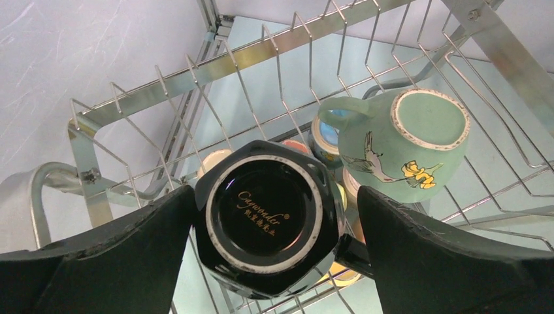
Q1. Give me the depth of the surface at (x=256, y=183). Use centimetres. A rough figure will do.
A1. 13 centimetres

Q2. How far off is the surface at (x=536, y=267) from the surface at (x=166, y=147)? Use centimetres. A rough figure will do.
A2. 67 centimetres

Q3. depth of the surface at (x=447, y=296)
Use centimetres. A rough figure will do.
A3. 7 centimetres

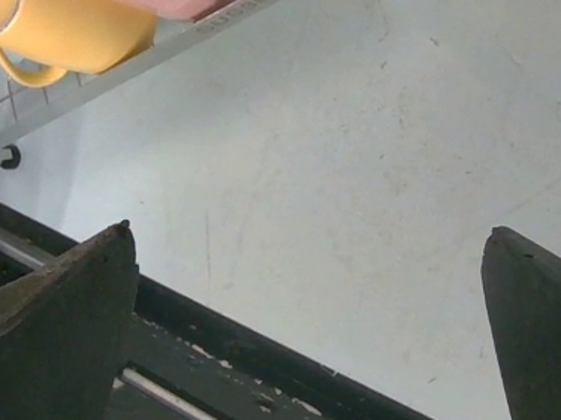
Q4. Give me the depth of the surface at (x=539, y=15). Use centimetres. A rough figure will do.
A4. 38 centimetres

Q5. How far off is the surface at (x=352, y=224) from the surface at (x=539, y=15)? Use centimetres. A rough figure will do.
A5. 19 centimetres

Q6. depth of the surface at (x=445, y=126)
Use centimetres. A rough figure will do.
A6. 42 centimetres

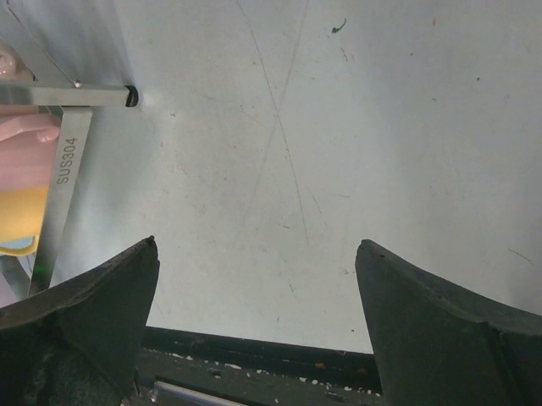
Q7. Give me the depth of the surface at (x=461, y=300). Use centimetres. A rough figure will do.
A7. 9 centimetres

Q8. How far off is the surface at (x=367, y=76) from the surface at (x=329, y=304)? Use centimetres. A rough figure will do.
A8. 18 centimetres

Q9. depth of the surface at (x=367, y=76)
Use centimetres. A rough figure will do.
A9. 25 centimetres

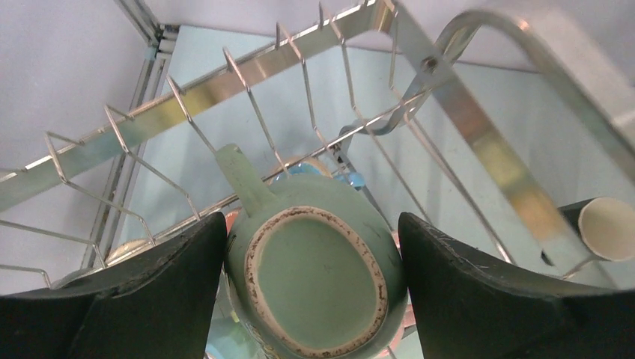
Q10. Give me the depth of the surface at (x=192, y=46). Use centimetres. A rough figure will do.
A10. 60 centimetres

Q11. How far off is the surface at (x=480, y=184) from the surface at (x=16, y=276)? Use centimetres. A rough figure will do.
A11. 70 centimetres

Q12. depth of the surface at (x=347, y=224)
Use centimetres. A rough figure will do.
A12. 11 centimetres

